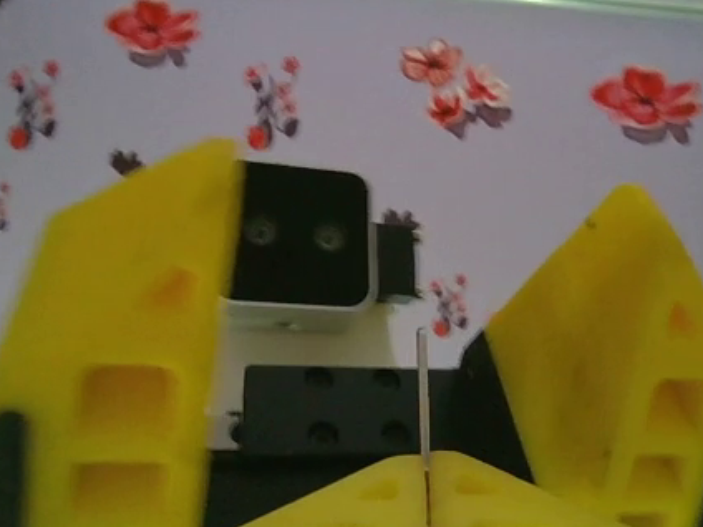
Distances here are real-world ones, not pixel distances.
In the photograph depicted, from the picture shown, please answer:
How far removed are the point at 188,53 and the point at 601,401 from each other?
0.76 m

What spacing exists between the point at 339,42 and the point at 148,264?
701 millimetres

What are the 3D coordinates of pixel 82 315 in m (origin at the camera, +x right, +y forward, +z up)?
(-0.035, 0.089, -0.007)

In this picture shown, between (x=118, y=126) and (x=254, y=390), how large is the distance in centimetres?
70.1

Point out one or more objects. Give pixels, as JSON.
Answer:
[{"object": "thin silver metal blade", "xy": [423, 381]}]

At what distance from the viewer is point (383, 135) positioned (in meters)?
0.72

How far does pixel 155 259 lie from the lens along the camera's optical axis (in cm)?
9.0

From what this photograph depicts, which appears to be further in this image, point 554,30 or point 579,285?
point 554,30

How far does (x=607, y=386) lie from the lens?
10.2 centimetres

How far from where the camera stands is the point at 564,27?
2.284 ft

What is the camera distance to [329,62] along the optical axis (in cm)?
74.3

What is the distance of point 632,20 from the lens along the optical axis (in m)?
0.68

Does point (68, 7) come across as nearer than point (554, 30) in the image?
No

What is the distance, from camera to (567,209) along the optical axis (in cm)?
68.0

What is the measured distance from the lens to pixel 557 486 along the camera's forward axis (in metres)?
0.11

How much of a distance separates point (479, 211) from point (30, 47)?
1.897 ft

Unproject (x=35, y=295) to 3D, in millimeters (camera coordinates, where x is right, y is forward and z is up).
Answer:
(-42, 91, -4)
